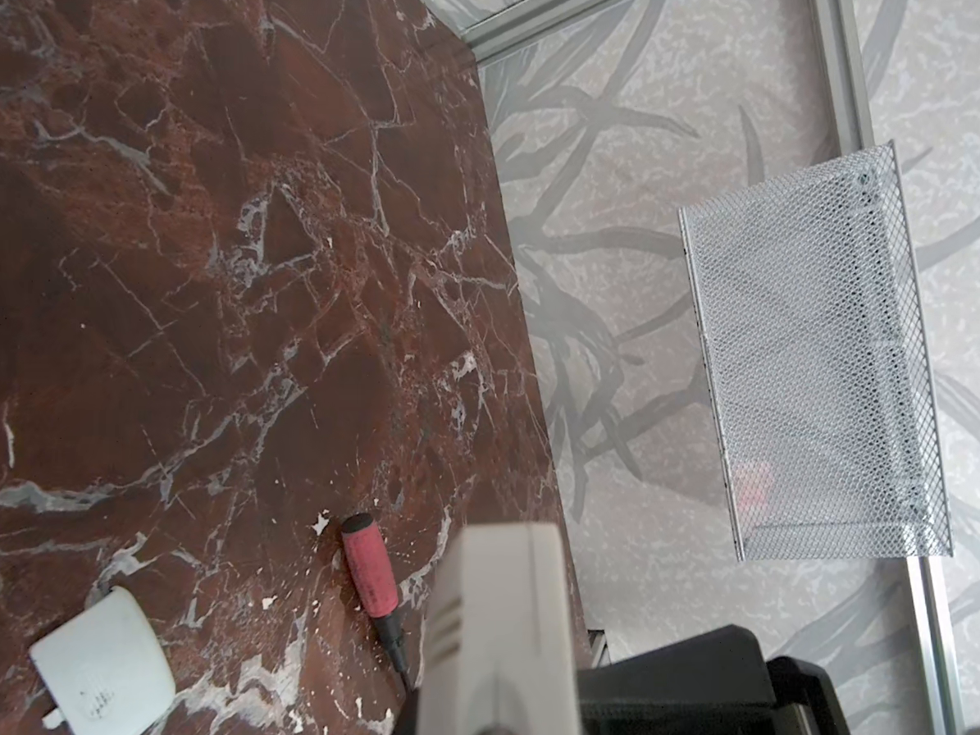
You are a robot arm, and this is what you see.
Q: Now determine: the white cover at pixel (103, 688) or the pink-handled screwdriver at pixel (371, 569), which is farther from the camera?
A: The pink-handled screwdriver
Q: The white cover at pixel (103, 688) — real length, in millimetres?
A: 48 millimetres
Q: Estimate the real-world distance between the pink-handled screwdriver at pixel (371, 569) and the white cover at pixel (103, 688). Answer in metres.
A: 0.139 metres
